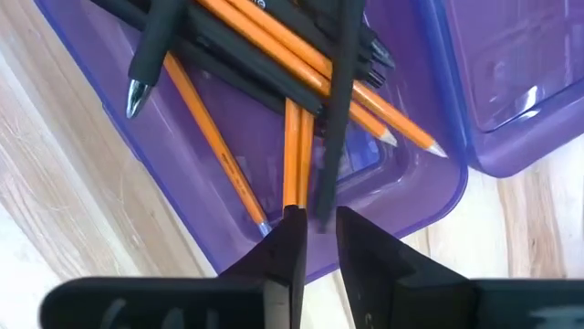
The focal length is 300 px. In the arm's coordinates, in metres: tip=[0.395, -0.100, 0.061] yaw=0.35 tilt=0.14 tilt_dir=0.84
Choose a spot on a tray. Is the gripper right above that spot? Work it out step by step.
Tray: pixel (109, 91)
Going straight down, the gripper lands at: (302, 176)
Gap right in the picture ≈ -0.097 m
Gap up in the picture ≈ 0.042 m
Picture right, in the arm's axes = (cos(yaw), sin(yaw)) = (cos(0.35), sin(0.35)) = (0.939, 0.343)
Picture up, in the arm's axes = (-sin(yaw), cos(yaw)) = (-0.343, 0.939)
Move = gap right * picture right + gap up * picture up = -0.097 * (0.939, 0.343) + 0.042 * (-0.343, 0.939) = (-0.105, 0.006) m
Target = tip + move = (0.395, -0.100) + (-0.105, 0.006) = (0.290, -0.094) m
Length of the move = sqrt((-0.105)^2 + 0.006^2) = 0.105 m
Lined up (within 0.02 m)? 0.105 >= 0.02, so no
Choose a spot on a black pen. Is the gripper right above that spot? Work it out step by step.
Black pen: pixel (339, 100)
Going straight down, the gripper lands at: (302, 176)
Gap right in the picture ≈ 0.014 m
Gap up in the picture ≈ 0.039 m
Picture right, in the arm's axes = (cos(yaw), sin(yaw)) = (cos(0.35), sin(0.35)) = (0.939, 0.343)
Picture up, in the arm's axes = (-sin(yaw), cos(yaw)) = (-0.343, 0.939)
Move = gap right * picture right + gap up * picture up = 0.014 * (0.939, 0.343) + 0.039 * (-0.343, 0.939) = (0.000, 0.041) m
Target = tip + move = (0.395, -0.100) + (0.000, 0.041) = (0.395, -0.059) m
Length of the move = sqrt(0.000^2 + 0.041^2) = 0.041 m
Lined up (within 0.02 m)? 0.041 >= 0.02, so no
